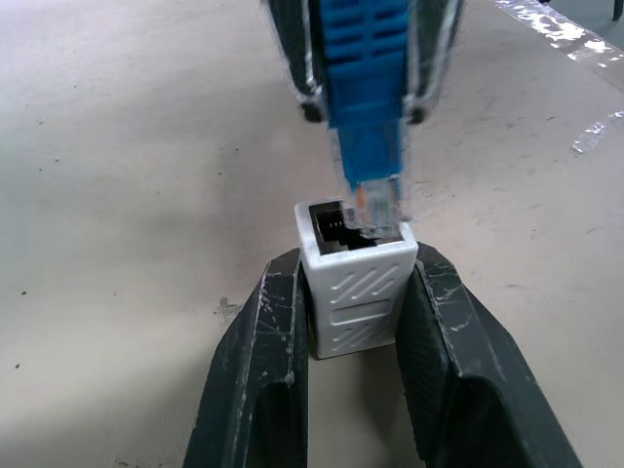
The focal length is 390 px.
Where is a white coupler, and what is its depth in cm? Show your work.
Pixel: (356, 283)
Endpoints: (307, 282), (412, 269)
Size in the image = sqrt((412 - 307)**2 + (282 - 269)**2) = 106 px
Real size ~ 2.0 cm
Distance from the camera = focal length * real size / size in the image = 390 * 2.0 / 106 = 7.4 cm
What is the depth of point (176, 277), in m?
0.10
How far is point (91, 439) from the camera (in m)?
0.08
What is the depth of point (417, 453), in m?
0.07
